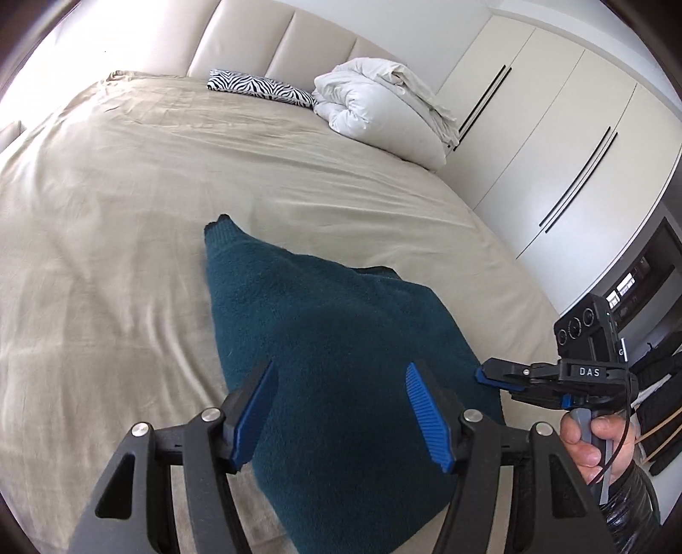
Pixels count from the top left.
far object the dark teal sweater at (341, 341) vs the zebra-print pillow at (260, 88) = zebra-print pillow
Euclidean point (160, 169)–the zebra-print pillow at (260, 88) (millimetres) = 1055
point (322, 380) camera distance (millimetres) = 153
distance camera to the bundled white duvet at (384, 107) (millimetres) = 844
